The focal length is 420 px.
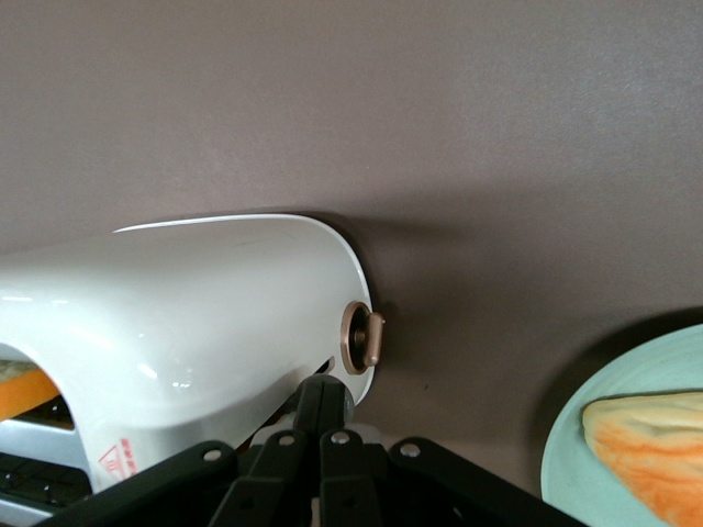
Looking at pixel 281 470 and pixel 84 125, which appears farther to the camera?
pixel 84 125

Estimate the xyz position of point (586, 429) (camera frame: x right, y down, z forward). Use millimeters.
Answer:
(123, 89, 225)

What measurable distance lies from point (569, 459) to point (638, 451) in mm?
47

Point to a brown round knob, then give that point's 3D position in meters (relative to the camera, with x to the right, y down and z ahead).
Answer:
(361, 338), at (0.003, 0.040, 0.231)

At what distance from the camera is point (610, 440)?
0.690ft

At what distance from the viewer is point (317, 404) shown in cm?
13.4

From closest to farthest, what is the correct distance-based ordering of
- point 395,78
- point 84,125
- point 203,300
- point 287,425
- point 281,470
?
1. point 281,470
2. point 287,425
3. point 203,300
4. point 395,78
5. point 84,125

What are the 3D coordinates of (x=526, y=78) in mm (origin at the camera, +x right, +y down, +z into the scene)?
(86, -94, 213)

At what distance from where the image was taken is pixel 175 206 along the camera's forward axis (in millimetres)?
311

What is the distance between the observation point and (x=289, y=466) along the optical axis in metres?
0.102

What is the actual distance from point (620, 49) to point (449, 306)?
0.507 feet

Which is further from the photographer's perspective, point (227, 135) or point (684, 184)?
point (227, 135)

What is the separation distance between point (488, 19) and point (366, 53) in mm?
66

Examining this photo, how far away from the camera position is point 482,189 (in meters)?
0.233

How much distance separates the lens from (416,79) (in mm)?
232

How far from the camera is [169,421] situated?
0.430 ft

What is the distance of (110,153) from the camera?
32.1 centimetres

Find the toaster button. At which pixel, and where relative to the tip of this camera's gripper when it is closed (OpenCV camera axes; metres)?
(288, 421), offset (-0.012, -0.004, -0.022)

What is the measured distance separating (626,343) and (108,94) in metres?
0.378
